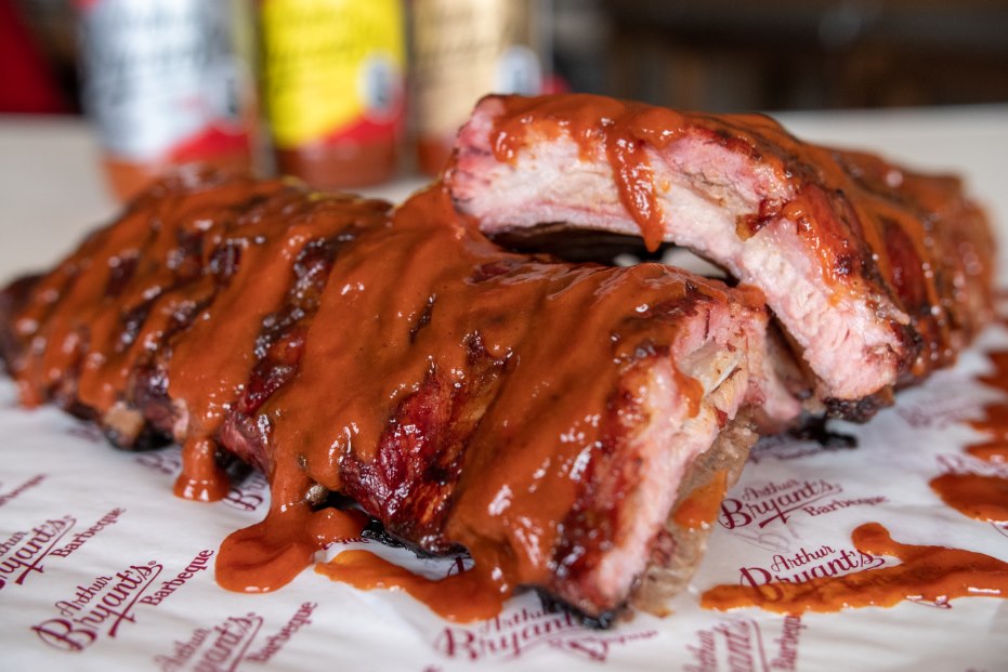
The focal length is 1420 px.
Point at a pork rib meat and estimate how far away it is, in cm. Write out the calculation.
Pixel: (753, 221)
Edges: (467, 126), (986, 312)
Apparent size = sqrt((986 - 467)**2 + (312 - 126)**2) = 551 px
Physical size ~ 13.0 cm
Distance = focal length * physical size / apparent size = 1420 * 13.0 / 551 = 33.5 cm
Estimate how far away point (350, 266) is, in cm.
33.7
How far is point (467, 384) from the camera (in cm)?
31.1
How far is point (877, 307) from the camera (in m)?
0.329
